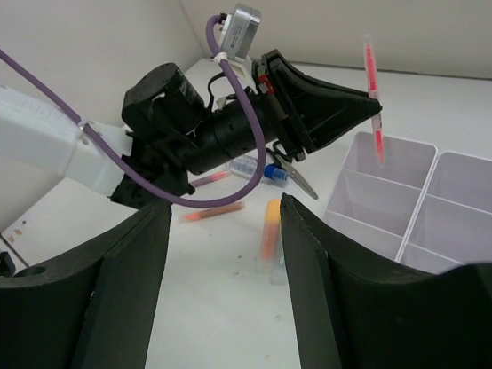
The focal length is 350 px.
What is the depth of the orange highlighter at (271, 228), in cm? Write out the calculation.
True size: about 11.4 cm
Endpoints: (263, 272), (277, 199)
Size in the image = sqrt((277 - 263)^2 + (272 - 199)^2) = 74 px
Depth = focal length * true size / size in the image = 350 * 11.4 / 74 = 53.9 cm
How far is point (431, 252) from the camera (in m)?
0.344
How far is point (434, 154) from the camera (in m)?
0.369
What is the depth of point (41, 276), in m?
0.069
